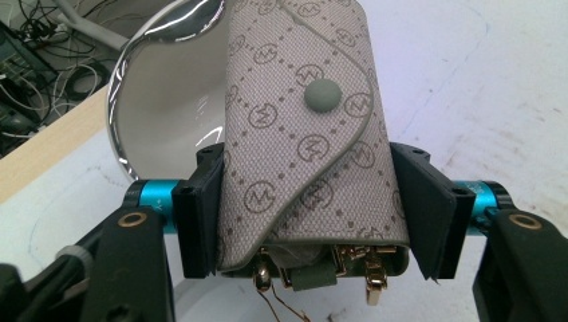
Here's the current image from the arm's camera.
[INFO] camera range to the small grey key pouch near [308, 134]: 7.3 cm.
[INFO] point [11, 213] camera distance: 23.1 cm.
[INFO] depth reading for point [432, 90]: 23.9 cm.
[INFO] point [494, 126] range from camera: 21.6 cm.
